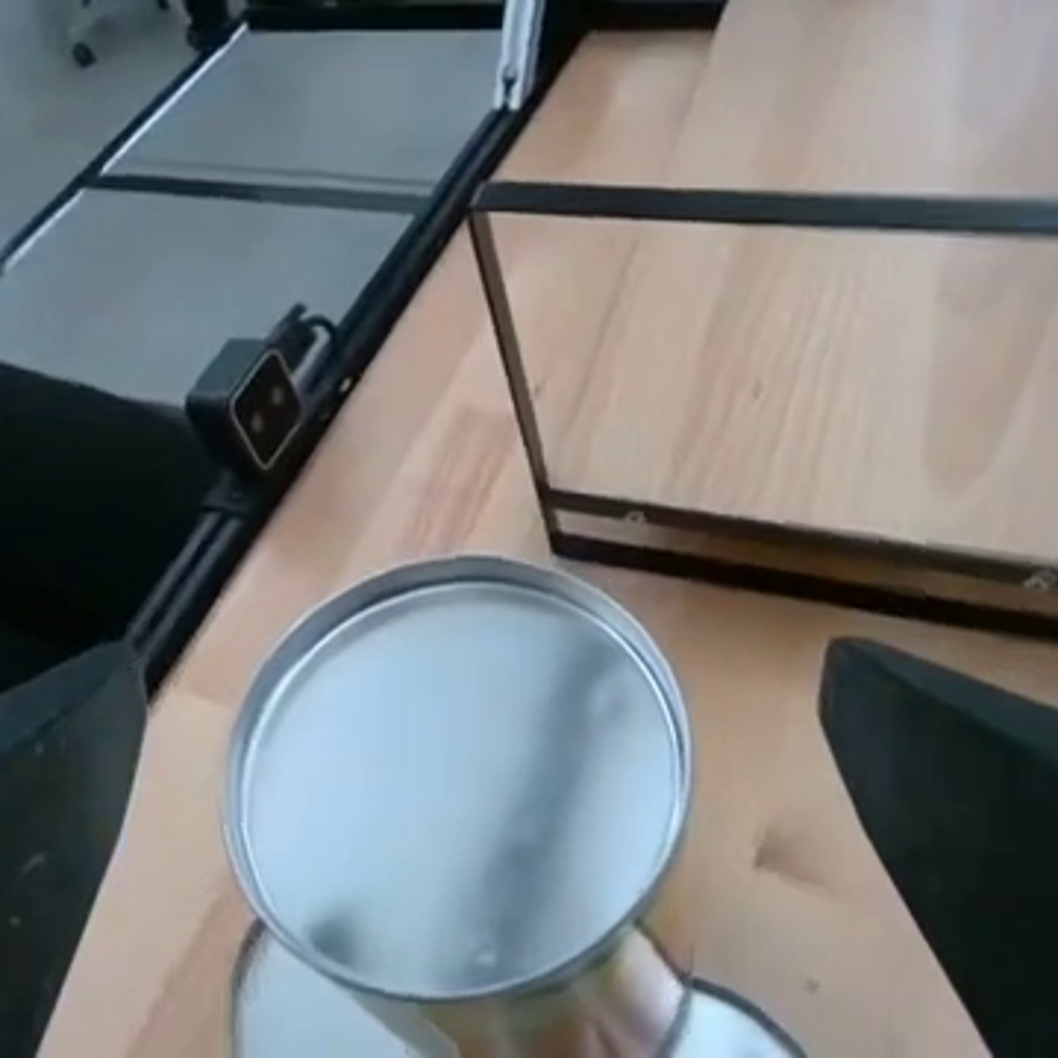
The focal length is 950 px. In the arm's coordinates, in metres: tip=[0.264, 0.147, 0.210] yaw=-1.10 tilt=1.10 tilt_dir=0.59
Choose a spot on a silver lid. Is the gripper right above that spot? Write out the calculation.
Silver lid: pixel (456, 794)
Where the gripper would land: (537, 799)
Offset right in the image ≈ -0.011 m
Offset up in the image ≈ 0.002 m
Image right, in the arm's axes = (cos(yaw), sin(yaw)) = (cos(-1.10), sin(-1.10)) = (0.454, -0.891)
Image up, in the arm's axes = (-sin(yaw), cos(yaw)) = (0.891, 0.454)
Move = offset right * image right + offset up * image up = -0.011 * (0.454, -0.891) + 0.002 * (0.891, 0.454) = (-0.003, 0.011) m
Goal = tip + move = (0.264, 0.147) + (-0.003, 0.011) = (0.261, 0.158) m
Length of the move = sqrt((-0.003)^2 + 0.011^2) = 0.011 m
Lined up (within 0.02 m)? 0.011 < 0.02, so yes
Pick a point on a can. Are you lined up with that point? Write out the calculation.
Can: pixel (301, 1015)
Where the gripper would land: (537, 799)
Offset right in the image ≈ -0.080 m
Offset up in the image ≈ 0.010 m, after correcting for the viewing angle (in raw pixels, the point is below the landing spot)
Image right, in the arm's axes = (cos(yaw), sin(yaw)) = (cos(-1.10), sin(-1.10)) = (0.454, -0.891)
Image up, in the arm's axes = (-sin(yaw), cos(yaw)) = (0.891, 0.454)
Move = offset right * image right + offset up * image up = -0.080 * (0.454, -0.891) + 0.010 * (0.891, 0.454) = (-0.027, 0.076) m
Goal = tip + move = (0.264, 0.147) + (-0.027, 0.076) = (0.237, 0.223) m
Length of the move = sqrt((-0.027)^2 + 0.076^2) = 0.081 m
Lined up (within 0.02 m)? 0.081 >= 0.02, so no
